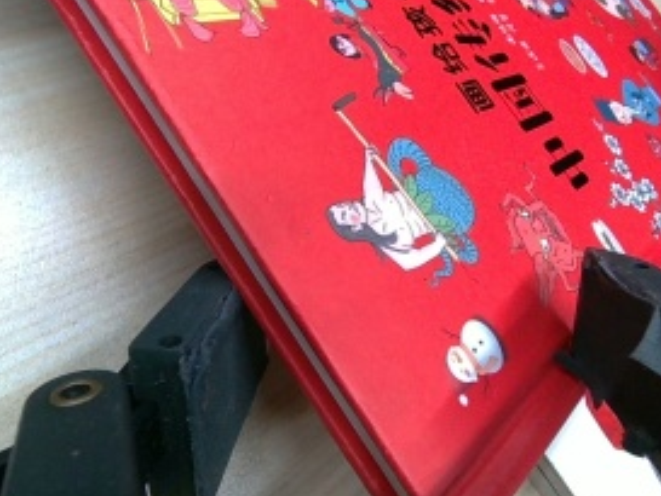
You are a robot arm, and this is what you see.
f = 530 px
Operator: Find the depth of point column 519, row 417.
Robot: 8.6 centimetres.
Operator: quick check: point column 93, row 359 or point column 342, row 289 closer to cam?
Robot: Point column 342, row 289.
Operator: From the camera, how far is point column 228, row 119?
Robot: 8.7 centimetres.
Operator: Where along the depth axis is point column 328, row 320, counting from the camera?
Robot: 7.8 centimetres.
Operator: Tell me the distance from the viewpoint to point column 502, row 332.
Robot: 9.2 centimetres.
